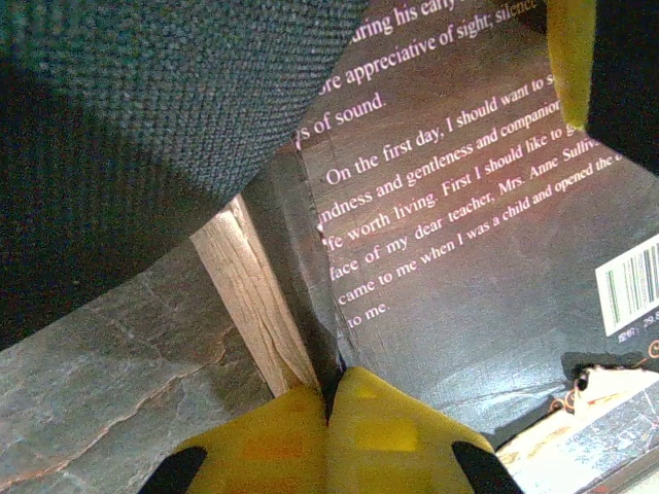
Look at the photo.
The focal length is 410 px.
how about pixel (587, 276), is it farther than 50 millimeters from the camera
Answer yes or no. Yes.
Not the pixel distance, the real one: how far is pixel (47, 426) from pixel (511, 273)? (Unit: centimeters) 11.6 centimeters.
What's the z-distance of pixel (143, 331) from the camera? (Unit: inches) 3.4 inches.
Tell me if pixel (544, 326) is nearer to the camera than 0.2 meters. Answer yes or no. Yes.
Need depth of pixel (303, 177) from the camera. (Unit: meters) 0.086 meters.
